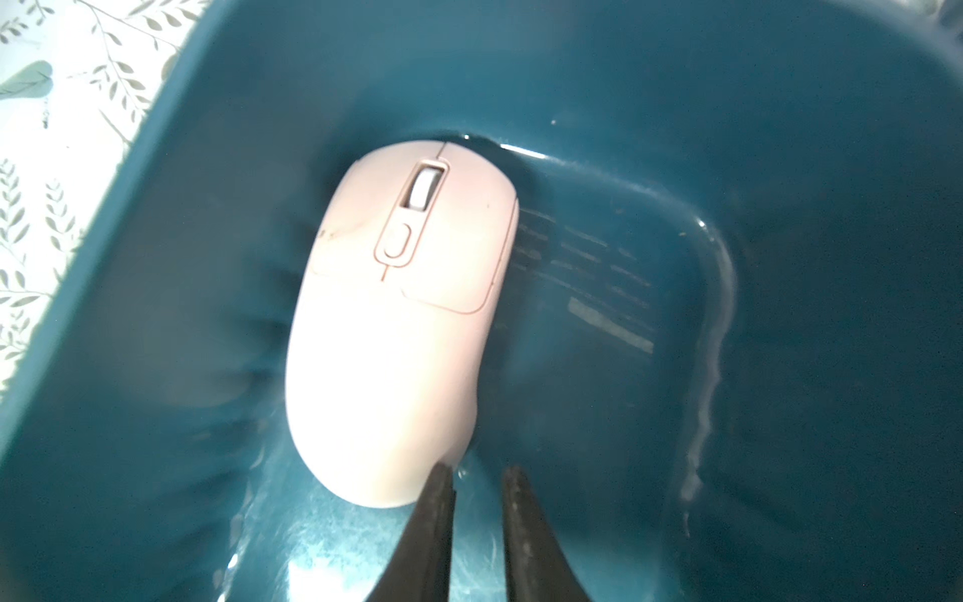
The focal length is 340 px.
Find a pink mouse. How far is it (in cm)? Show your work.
Location: (397, 322)
Edges: (298, 301), (485, 341)
Apparent size = sqrt((485 - 298)**2 + (341 - 301)**2) = 191 px
True size ~ 5.4 cm
Distance from the camera = focal length * true size / apparent size = 340 * 5.4 / 191 = 9.6 cm
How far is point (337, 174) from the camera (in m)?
0.111
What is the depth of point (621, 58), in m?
0.097
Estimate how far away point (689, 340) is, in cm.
12.1
